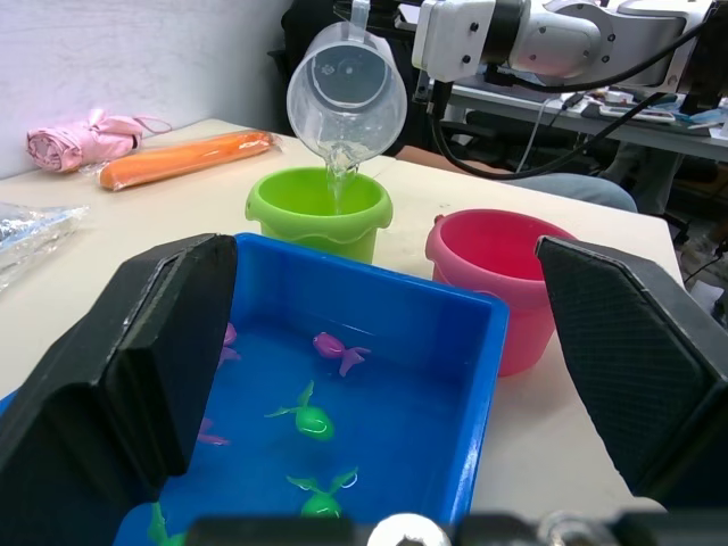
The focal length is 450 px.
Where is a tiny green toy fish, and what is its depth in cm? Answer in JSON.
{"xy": [314, 423], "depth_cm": 26.3}
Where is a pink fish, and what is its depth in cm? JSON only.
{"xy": [330, 347], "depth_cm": 31.8}
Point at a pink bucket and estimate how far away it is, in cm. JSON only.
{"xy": [479, 249], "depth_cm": 35.9}
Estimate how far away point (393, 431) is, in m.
0.26
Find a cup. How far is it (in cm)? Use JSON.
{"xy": [320, 230], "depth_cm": 31.9}
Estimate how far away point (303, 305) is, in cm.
32.8
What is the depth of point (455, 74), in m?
0.31
